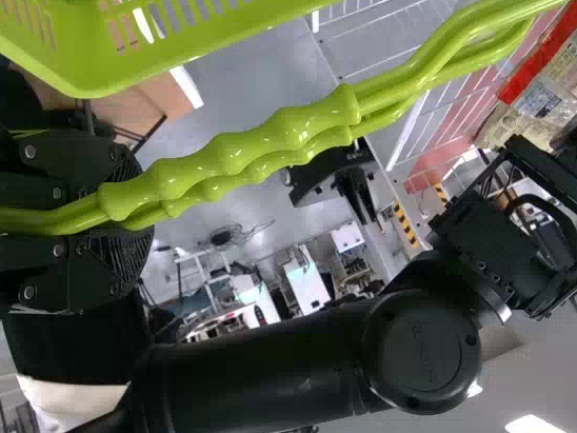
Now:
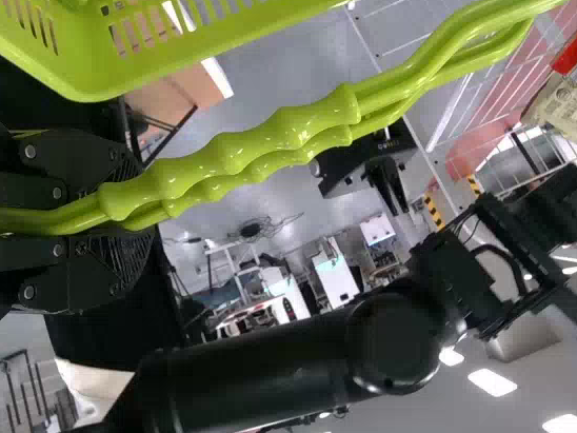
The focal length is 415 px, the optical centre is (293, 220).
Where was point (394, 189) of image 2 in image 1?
[363, 198]
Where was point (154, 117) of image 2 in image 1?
[121, 126]
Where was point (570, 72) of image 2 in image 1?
[513, 102]
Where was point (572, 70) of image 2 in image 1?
[514, 101]
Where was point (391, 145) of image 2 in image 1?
[360, 156]
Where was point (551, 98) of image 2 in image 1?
[498, 124]
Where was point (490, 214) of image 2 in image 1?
moved
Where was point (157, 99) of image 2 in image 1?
[126, 109]
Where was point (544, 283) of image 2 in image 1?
moved
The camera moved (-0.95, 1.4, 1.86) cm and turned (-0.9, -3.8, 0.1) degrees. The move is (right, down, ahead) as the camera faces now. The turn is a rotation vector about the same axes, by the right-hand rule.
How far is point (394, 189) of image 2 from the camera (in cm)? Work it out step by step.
Same point in image 1: (363, 198)
Lens distortion: small
Without the rotation = (363, 198) rotated by (0.9, 3.8, -0.1) degrees = (392, 191)
Disparity in x = 392 - 394 = -2 px, too small to triangulate
Depth ~ 264.1 cm
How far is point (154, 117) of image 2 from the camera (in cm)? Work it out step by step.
Same point in image 1: (121, 126)
Lens distortion: small
Without the rotation = (121, 126) rotated by (0.9, 3.8, -0.1) degrees = (152, 122)
Disparity in y = 122 - 117 = 5 px, too small to triangulate
Depth ~ 157.4 cm
